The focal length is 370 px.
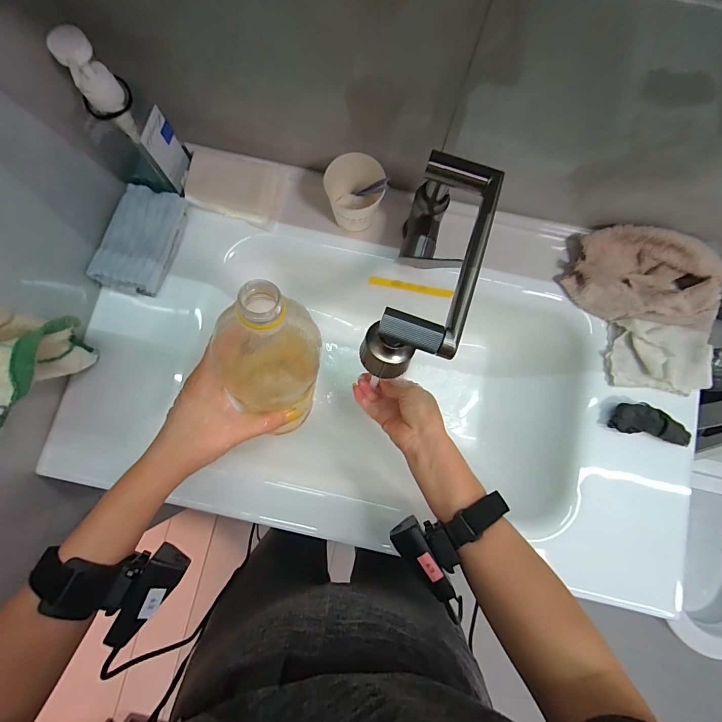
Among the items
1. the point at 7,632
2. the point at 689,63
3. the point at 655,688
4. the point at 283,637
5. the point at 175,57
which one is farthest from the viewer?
the point at 655,688

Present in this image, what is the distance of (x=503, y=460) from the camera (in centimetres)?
54.3

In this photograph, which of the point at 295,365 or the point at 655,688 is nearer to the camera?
the point at 295,365

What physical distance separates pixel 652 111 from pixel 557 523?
59.6cm

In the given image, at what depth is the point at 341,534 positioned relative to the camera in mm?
436

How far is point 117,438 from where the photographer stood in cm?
47.8

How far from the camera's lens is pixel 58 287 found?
428 mm

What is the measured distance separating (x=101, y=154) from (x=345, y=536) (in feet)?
1.764

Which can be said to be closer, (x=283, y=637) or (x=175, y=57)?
(x=283, y=637)

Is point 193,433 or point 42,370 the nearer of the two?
point 193,433

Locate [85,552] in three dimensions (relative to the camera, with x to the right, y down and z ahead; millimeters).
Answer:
(-196, 137, 261)

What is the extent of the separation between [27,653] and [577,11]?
0.935m

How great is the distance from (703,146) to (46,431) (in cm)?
95.7

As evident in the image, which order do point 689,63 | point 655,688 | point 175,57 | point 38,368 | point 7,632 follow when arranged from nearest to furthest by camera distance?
point 7,632 → point 38,368 → point 175,57 → point 689,63 → point 655,688

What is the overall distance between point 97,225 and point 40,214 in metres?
0.076

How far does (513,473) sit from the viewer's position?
528mm

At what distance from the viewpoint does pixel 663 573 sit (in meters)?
0.472

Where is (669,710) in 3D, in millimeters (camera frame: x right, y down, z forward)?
(1285, 1456, 1529)

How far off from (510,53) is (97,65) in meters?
0.598

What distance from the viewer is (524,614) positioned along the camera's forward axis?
0.950 ft

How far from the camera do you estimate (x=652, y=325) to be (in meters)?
0.476

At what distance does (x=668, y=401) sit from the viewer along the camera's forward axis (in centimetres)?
47.3

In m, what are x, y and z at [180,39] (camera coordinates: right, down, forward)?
(-0.264, -0.469, 0.536)
